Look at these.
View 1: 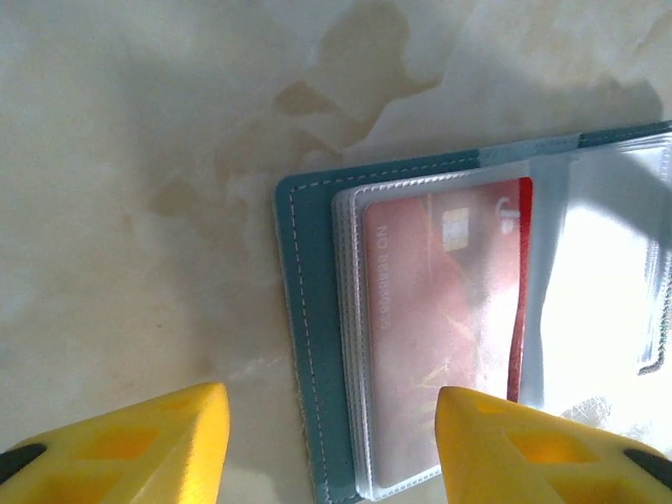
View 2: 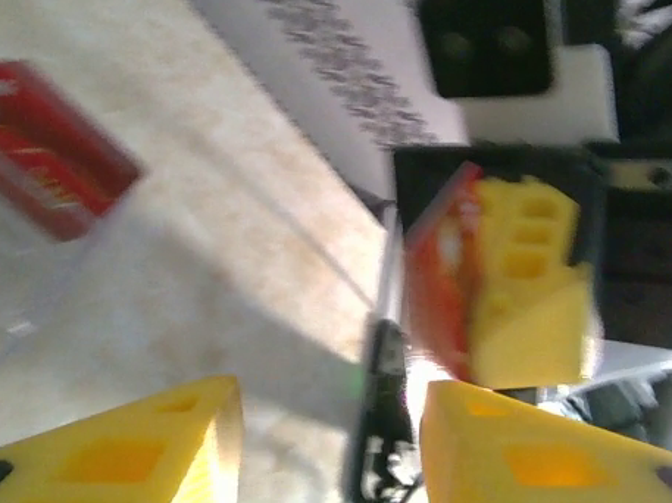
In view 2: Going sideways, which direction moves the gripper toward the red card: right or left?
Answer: left
